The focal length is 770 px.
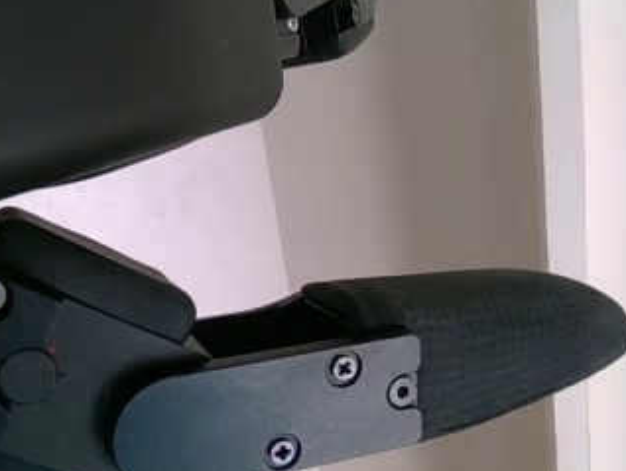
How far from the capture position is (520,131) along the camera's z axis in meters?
0.471

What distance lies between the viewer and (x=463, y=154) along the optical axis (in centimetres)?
48.6

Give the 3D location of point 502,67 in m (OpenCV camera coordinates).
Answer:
(0.106, -0.095, 0.460)

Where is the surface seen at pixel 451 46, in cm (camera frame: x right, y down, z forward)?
(7.8, -10.9, 46.5)

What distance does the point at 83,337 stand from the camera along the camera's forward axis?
74mm

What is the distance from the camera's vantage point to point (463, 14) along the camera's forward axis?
456 mm

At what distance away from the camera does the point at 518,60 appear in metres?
0.455

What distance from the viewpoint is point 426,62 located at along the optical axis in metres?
0.473

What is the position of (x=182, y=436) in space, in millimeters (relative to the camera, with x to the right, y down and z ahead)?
(-13, 21, 78)

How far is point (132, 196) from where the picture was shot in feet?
1.216

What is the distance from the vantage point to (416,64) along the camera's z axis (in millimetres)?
475

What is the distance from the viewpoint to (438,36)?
1.526 feet
